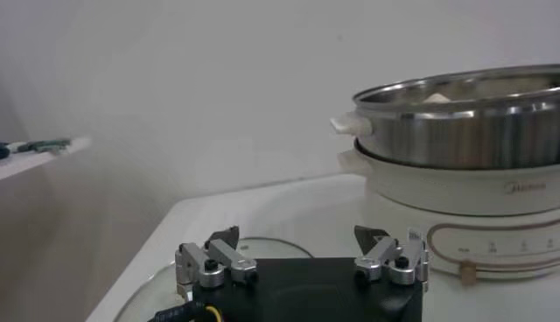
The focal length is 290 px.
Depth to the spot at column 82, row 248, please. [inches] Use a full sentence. The spot at column 82, row 248 sits 30.4 inches from the camera.
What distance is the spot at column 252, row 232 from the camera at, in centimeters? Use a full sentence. The spot at column 252, row 232 appears at a camera distance of 53.1 centimeters.
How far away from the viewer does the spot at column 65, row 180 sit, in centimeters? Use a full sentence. Seen from the camera, the spot at column 65, row 180 lies at a depth of 71.2 centimeters.
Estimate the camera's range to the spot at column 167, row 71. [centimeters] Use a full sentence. The camera sees the spot at column 167, row 71 at a depth of 64.2 centimeters.
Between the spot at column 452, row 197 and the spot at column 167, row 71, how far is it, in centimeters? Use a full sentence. The actual distance between the spot at column 167, row 71 and the spot at column 452, row 197 is close to 60.5 centimeters.
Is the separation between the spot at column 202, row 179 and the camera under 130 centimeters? Yes.
